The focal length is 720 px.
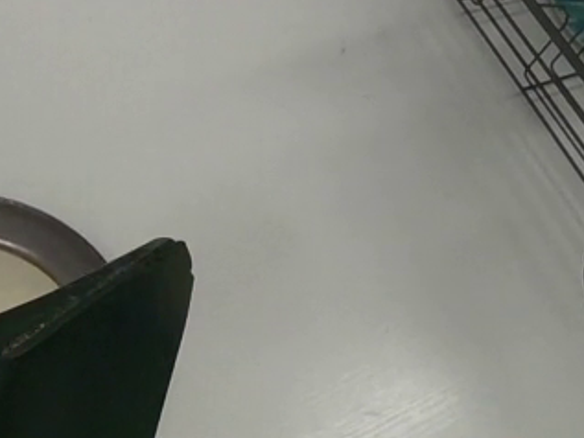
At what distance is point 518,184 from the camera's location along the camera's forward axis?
1.800 feet

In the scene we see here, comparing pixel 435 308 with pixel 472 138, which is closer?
pixel 435 308

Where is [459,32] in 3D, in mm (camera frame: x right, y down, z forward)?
(149, -167, 622)

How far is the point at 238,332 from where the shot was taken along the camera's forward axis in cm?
46.8

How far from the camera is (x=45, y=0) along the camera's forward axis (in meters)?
0.581

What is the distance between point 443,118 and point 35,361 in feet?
1.666

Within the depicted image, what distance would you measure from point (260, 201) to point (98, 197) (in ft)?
0.346

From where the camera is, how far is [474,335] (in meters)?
0.484

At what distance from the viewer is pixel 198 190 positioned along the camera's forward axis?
515 millimetres

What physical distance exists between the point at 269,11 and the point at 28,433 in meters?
0.547

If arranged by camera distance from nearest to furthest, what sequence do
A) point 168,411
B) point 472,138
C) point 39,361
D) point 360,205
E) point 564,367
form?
point 39,361
point 168,411
point 564,367
point 360,205
point 472,138

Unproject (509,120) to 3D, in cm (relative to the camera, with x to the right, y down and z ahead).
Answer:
(18.1, -8.2, 57.9)

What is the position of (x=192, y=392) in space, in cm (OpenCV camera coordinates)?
(-5.7, 10.2, 44.8)

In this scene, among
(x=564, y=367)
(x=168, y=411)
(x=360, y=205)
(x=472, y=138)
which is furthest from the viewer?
(x=472, y=138)

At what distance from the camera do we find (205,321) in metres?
0.469

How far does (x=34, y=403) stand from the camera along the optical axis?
0.322ft

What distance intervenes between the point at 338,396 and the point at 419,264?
4.35 inches

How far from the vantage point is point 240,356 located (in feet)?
1.513

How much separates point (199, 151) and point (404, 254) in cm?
16.3

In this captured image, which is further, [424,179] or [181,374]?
[424,179]

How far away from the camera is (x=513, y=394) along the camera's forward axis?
467 mm

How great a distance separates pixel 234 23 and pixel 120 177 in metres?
0.169
